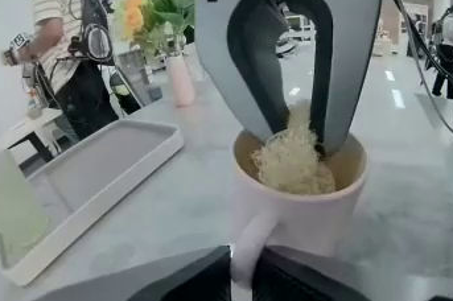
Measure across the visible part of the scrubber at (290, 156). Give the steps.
True size ≈ 3.0 cm
Edges: (256, 170), (314, 148)
Apparent size = √((314 − 256)² + (170 − 148)²) = 62 px
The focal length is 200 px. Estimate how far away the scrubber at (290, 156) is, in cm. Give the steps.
Distance = focal length × true size ÷ apparent size = 200 × 3.0 ÷ 62 = 9.7 cm
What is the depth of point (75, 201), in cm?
22.4
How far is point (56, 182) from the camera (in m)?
0.265
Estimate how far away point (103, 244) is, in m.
0.173
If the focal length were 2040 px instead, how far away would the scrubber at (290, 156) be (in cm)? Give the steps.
Distance = focal length × true size ÷ apparent size = 2040 × 3.0 ÷ 62 = 98.7 cm
